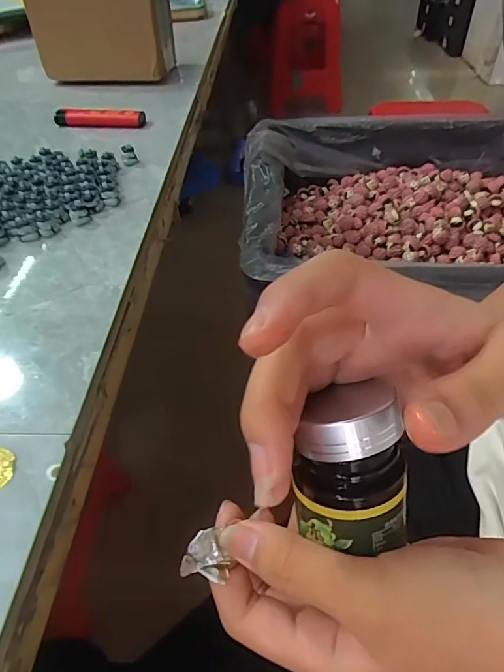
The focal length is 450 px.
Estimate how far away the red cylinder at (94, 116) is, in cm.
39.0
